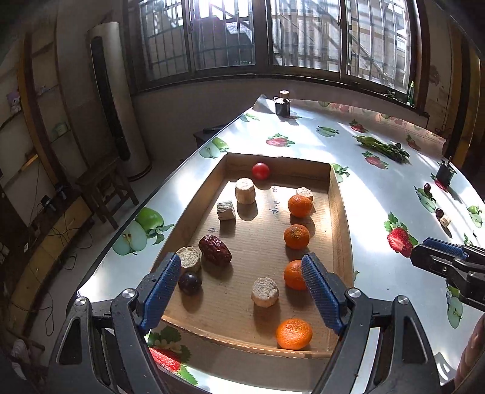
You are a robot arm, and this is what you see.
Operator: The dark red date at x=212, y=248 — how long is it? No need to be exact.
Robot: I'd guess 4 cm.
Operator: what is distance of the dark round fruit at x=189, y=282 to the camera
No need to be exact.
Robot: About 18 cm.
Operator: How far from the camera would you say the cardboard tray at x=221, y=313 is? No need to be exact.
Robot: Roughly 17 cm from the viewpoint.
